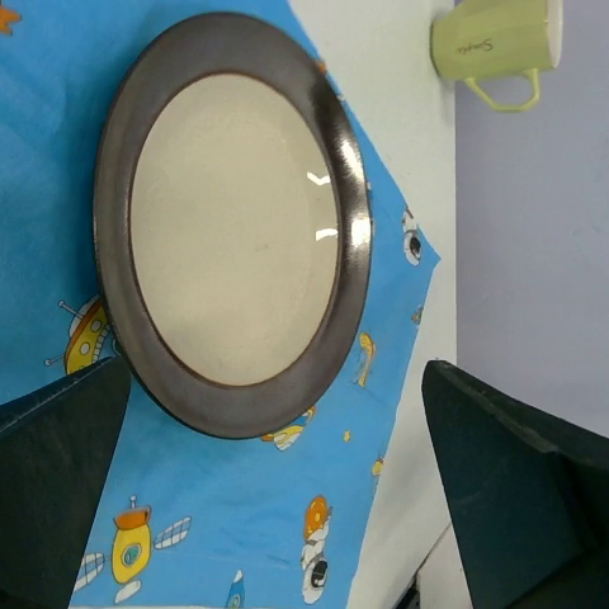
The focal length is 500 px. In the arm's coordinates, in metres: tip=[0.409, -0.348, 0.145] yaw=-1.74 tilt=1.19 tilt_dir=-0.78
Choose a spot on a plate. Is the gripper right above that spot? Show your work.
Plate: at (230, 209)
Spot straight below the gripper: (65, 347)
Error right in the picture ~ 0.088 m
Error up in the picture ~ 0.072 m
Picture right, in the arm's axes = (cos(yaw), sin(yaw)) = (cos(-1.74), sin(-1.74)) = (-0.168, -0.986)
Picture up, in the arm's axes = (-sin(yaw), cos(yaw)) = (0.986, -0.168)
Move = error right * picture right + error up * picture up = 0.088 * (-0.168, -0.986) + 0.072 * (0.986, -0.168) = (0.056, -0.099) m
Goal = tip + move = (0.409, -0.348) + (0.056, -0.099) = (0.465, -0.447) m
Distance to move = sqrt(0.056**2 + (-0.099)**2) = 0.114 m
Lined up (within 0.02 m)? 0.114 >= 0.02, so no
